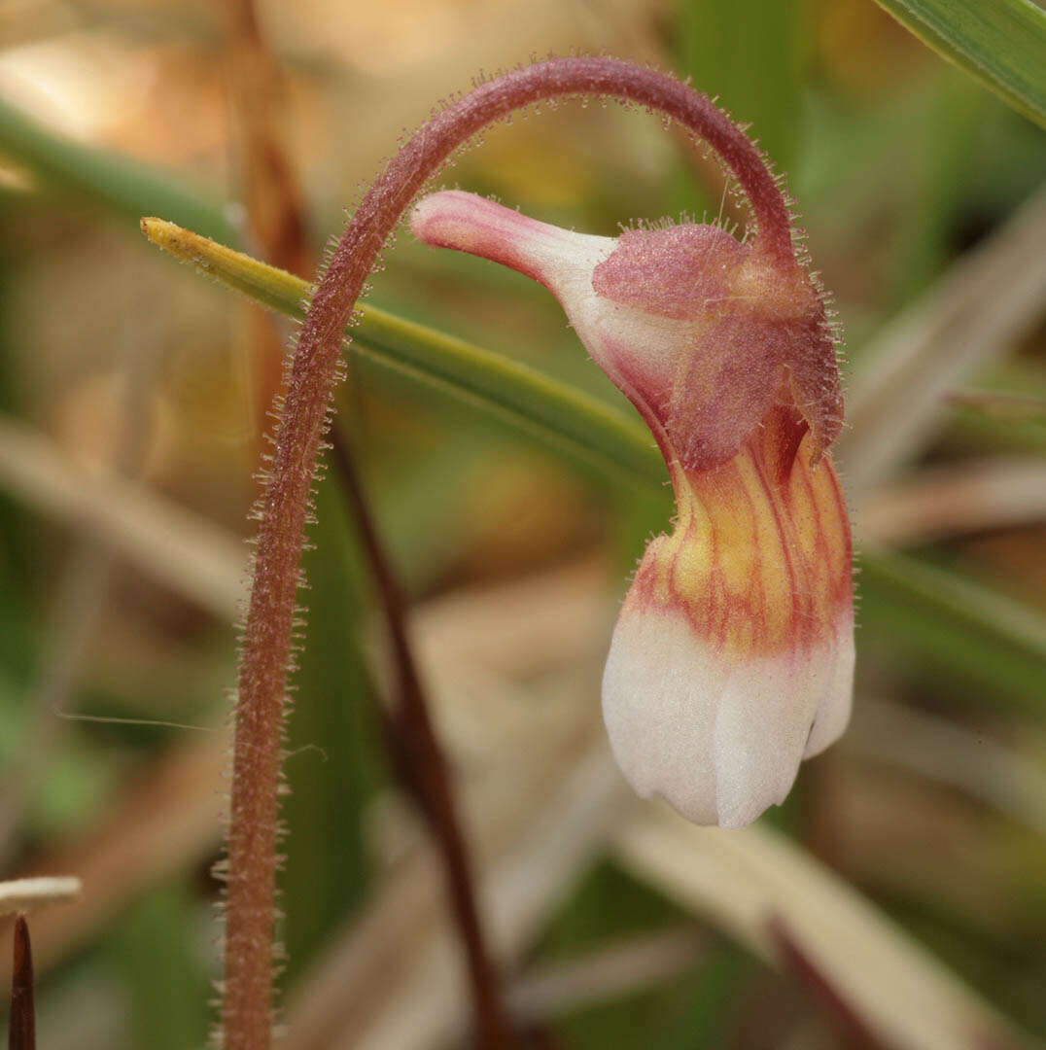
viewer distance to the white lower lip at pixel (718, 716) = 3.9 cm.
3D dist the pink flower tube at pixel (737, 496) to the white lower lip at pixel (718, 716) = 0.4 cm.
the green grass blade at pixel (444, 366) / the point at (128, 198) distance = 1.4 cm.
